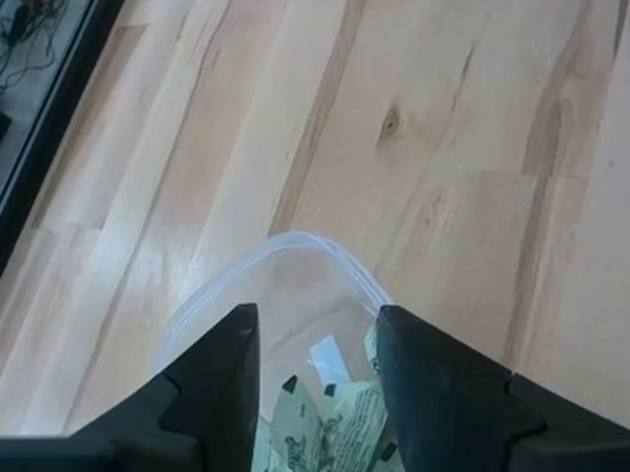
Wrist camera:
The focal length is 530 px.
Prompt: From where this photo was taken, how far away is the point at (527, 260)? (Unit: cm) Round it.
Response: 19 cm

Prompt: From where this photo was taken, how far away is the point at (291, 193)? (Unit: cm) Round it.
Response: 26 cm

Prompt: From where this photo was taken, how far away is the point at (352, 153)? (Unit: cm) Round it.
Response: 25 cm

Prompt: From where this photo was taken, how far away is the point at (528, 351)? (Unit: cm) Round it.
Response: 18 cm

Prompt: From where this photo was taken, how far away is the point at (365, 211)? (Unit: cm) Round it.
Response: 23 cm

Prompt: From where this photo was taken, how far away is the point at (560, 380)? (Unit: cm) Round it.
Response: 18 cm

